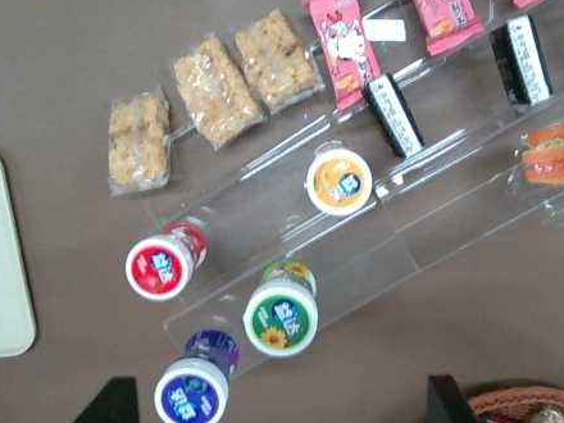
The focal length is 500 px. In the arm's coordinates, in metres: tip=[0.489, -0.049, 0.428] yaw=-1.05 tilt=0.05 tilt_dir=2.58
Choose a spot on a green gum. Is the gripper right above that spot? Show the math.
Green gum: pixel (282, 317)
Spot straight below the gripper: (327, 200)
Error right in the picture ≈ -0.027 m
Error up in the picture ≈ -0.057 m
Picture right, in the arm's axes = (cos(yaw), sin(yaw)) = (cos(-1.05), sin(-1.05)) = (0.498, -0.867)
Picture up, in the arm's axes = (-sin(yaw), cos(yaw)) = (0.867, 0.498)
Move = error right · picture right + error up · picture up = -0.027 · (0.498, -0.867) + (-0.057) · (0.867, 0.498) = (-0.063, -0.005) m
New position = tip + move = (0.489, -0.049) + (-0.063, -0.005) = (0.426, -0.054) m
Length of the move = √((-0.063)² + (-0.005)²) = 0.063 m
Lined up (within 0.02 m)? 0.063 ≥ 0.02, so no
